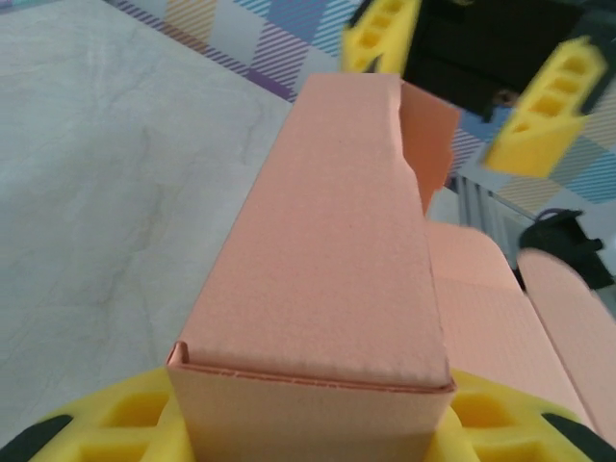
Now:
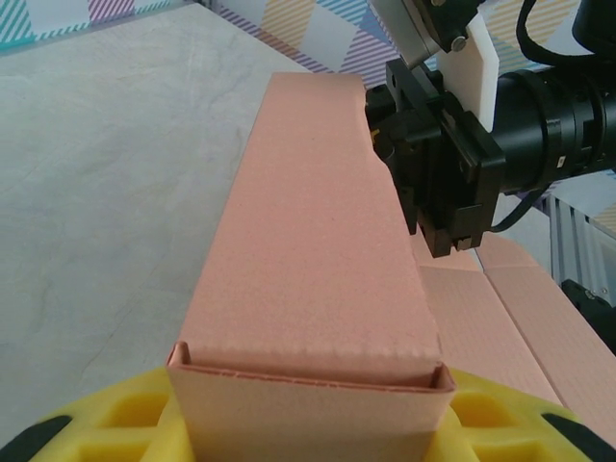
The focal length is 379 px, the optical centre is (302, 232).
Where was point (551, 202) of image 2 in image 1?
[459, 181]
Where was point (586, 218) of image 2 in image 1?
[489, 192]
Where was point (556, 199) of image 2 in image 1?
[463, 178]
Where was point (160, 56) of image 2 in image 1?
[48, 52]
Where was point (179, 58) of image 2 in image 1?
[72, 54]
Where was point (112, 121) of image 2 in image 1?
out of view
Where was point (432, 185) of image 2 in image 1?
moved
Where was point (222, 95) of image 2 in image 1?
[125, 93]
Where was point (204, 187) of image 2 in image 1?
[109, 191]
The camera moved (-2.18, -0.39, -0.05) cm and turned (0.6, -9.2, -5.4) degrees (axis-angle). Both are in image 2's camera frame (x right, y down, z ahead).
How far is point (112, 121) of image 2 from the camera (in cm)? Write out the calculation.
Match in image 1: out of view, so can't triangulate
Estimated depth ≈ 41.5 cm
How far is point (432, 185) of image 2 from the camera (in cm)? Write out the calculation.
Match in image 1: it moved, so can't triangulate
Estimated depth ≈ 17.4 cm
